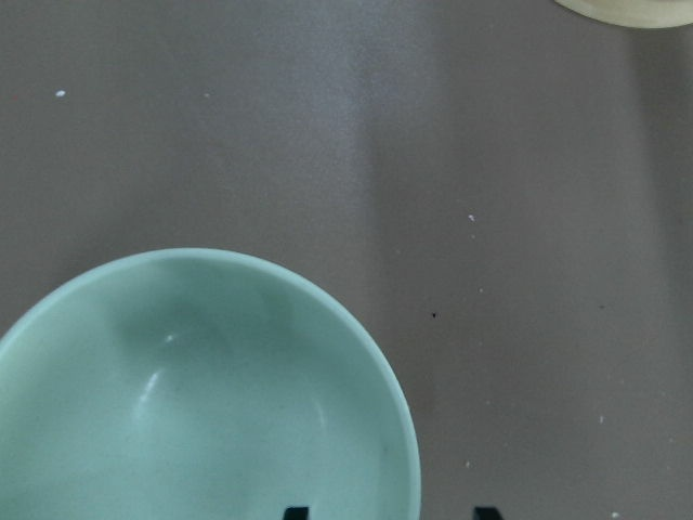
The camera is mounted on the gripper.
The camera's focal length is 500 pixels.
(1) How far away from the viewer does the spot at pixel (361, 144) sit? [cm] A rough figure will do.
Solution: 21 cm
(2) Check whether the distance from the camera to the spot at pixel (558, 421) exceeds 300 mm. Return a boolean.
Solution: false
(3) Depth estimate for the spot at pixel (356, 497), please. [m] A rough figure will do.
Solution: 0.17 m
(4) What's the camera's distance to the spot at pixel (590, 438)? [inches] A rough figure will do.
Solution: 8 in
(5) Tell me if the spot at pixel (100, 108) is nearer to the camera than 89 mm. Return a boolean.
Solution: false
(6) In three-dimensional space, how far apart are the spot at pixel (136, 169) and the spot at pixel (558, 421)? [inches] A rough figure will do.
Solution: 8 in
